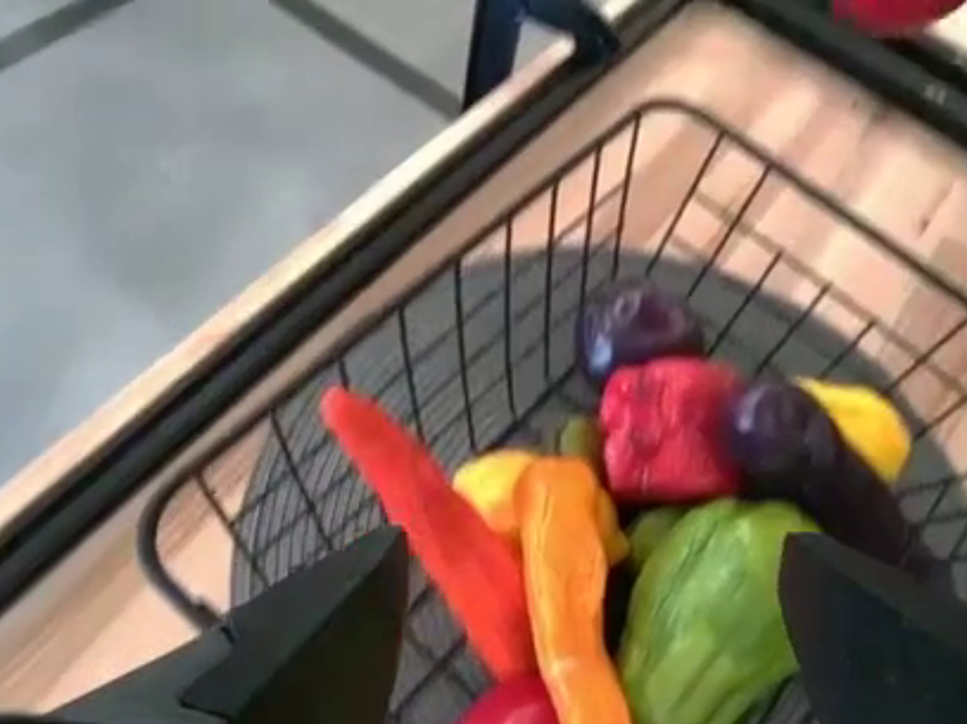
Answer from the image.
Question: From the camera's view, to sweep the green pepper near <706, 653> away from the gripper, do you sweep to the left?
(A) yes (B) no
Answer: (B)

Question: Which of the red pepper near <664, 407> or the green pepper near <706, 653> has the larger y coordinate if y increases downward in the image?
(A) the red pepper (B) the green pepper
Answer: (B)

